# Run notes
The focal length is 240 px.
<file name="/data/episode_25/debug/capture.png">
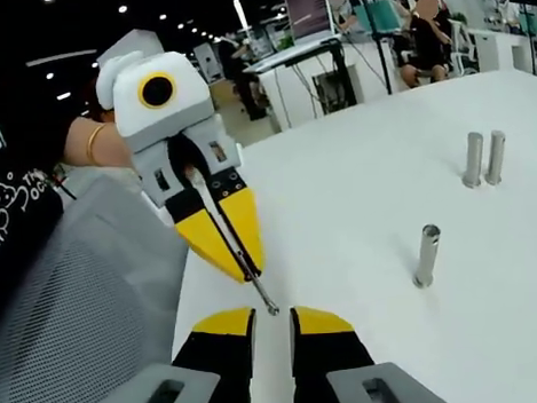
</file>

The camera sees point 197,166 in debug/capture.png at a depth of 18.6 centimetres.
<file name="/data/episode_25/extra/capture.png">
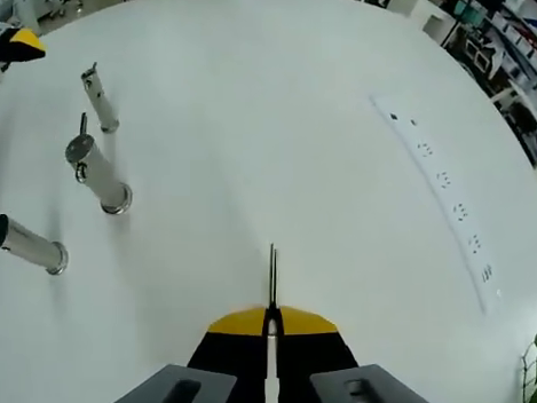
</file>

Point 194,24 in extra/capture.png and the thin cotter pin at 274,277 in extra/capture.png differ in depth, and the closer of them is the thin cotter pin at 274,277 in extra/capture.png.
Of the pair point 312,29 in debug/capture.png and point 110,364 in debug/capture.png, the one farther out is point 312,29 in debug/capture.png.
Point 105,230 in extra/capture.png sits 14.1 centimetres from the camera.
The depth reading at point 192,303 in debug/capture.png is 24.9 centimetres.
